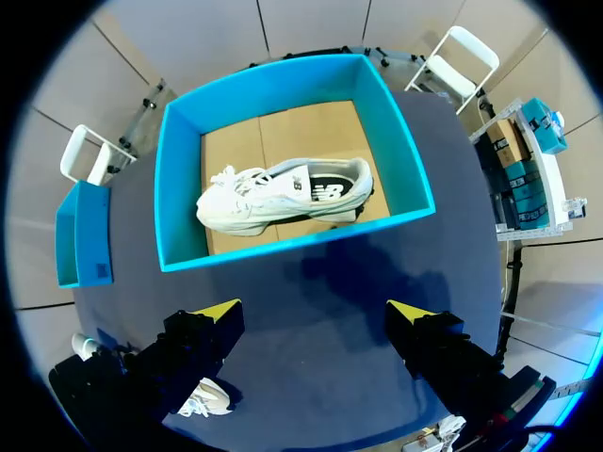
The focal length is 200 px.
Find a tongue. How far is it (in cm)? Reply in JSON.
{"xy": [292, 184], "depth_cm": 25.4}
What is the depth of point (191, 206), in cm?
31.4
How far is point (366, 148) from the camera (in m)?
0.362
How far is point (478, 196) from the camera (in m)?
0.360
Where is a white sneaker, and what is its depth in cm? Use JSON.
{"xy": [325, 190], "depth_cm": 31.2}
